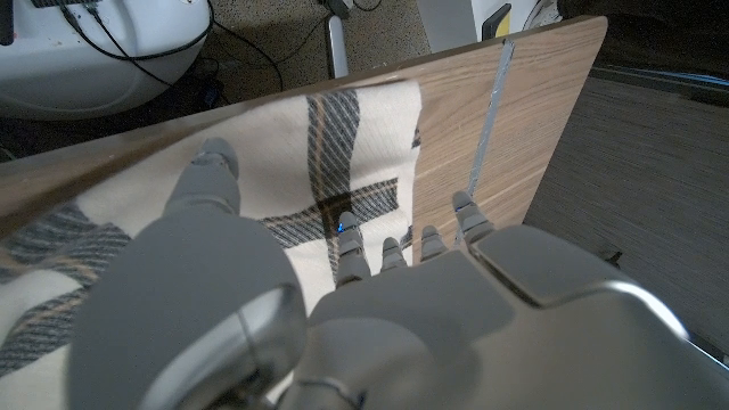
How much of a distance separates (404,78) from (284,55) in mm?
841

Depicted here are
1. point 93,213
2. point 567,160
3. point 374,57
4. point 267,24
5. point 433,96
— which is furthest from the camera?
point 567,160

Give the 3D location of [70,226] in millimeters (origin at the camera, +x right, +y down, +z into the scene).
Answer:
(-156, 7, 137)

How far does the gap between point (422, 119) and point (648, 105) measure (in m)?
1.343

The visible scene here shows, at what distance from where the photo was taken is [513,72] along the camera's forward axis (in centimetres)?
27.7

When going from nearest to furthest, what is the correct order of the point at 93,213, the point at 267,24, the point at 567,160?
the point at 93,213 < the point at 267,24 < the point at 567,160

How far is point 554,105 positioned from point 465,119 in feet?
0.612

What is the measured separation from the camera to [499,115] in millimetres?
303

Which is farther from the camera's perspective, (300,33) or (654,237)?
(654,237)

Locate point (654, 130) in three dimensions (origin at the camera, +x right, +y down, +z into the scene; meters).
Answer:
(1.176, -0.297, 1.009)

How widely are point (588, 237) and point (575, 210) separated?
15.3 cm

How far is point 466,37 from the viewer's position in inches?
41.32

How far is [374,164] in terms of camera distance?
8.61 inches

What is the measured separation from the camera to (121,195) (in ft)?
0.466

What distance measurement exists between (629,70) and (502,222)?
1.064 meters

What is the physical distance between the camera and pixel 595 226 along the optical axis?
130.4cm

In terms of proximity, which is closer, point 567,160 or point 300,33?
point 300,33

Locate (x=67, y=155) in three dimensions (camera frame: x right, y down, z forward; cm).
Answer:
(-14.3, -2.5, 12.4)

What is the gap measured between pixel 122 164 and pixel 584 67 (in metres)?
0.513

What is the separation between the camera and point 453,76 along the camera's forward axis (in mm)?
236

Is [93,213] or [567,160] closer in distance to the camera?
[93,213]

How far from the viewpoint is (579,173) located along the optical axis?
49.63 inches

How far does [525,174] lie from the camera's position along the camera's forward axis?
425 mm
